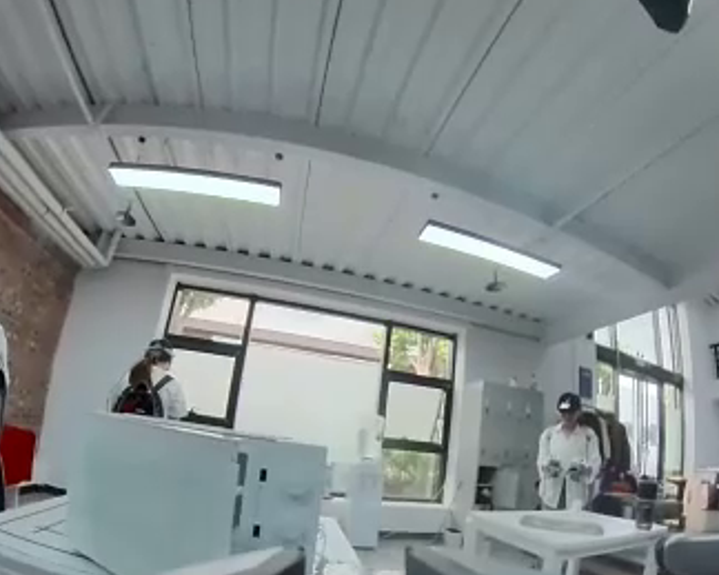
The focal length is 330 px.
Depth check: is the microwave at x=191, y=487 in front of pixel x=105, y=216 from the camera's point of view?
Yes.

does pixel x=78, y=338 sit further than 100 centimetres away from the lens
Yes.

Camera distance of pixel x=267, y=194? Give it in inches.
85 inches.

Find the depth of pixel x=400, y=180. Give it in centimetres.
218 centimetres.

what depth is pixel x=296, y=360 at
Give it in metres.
3.61 metres.

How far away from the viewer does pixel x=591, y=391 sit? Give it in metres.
4.24 metres.

